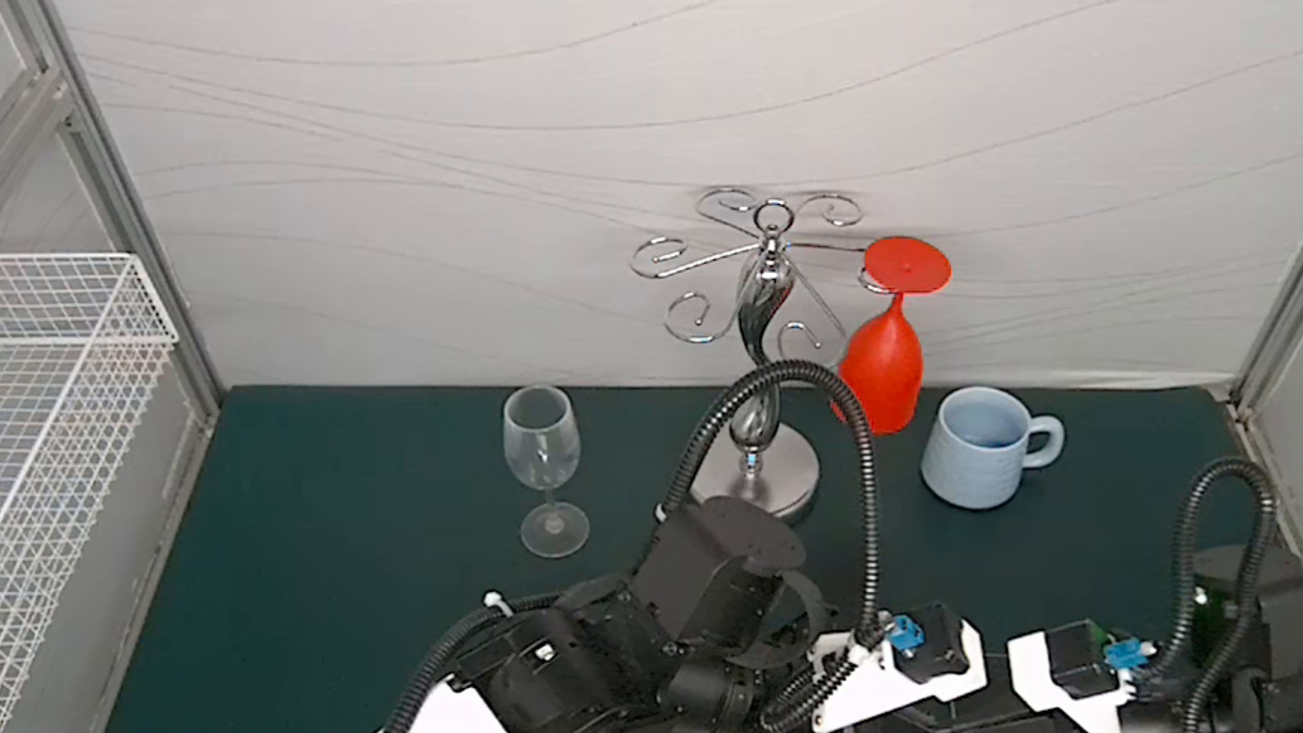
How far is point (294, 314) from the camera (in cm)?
119.6
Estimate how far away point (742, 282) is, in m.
0.97
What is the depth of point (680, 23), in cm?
93.3
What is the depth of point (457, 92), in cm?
98.2
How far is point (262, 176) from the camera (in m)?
1.04
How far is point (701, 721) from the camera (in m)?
0.56
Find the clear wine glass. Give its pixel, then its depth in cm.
(539, 426), 99.0 cm
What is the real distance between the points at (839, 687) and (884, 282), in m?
0.48
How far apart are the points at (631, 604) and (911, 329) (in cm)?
54.5
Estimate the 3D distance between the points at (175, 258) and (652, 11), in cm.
55.7
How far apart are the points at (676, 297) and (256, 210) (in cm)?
46.2
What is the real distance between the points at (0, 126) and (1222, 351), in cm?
122.4
